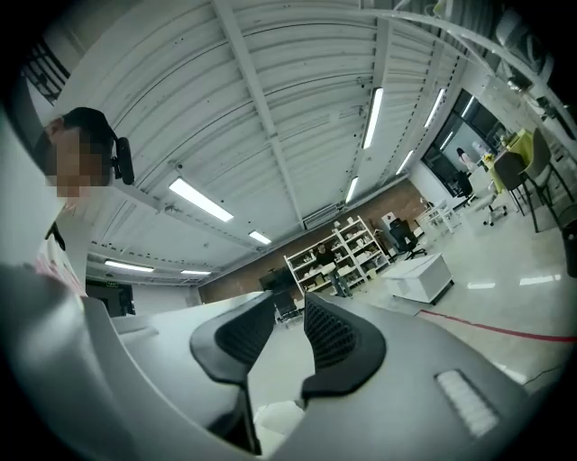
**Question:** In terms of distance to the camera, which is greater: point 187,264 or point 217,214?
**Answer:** Point 187,264.

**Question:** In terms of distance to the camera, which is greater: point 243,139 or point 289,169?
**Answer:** Point 289,169.

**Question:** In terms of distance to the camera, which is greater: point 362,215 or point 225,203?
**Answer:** Point 362,215.

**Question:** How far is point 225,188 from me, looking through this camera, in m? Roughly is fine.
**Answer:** 2.2 m.

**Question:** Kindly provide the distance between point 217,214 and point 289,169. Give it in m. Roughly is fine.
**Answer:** 1.5 m.

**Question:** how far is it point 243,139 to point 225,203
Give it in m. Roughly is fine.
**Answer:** 1.3 m.

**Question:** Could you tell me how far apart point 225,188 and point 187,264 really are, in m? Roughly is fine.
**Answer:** 3.4 m.

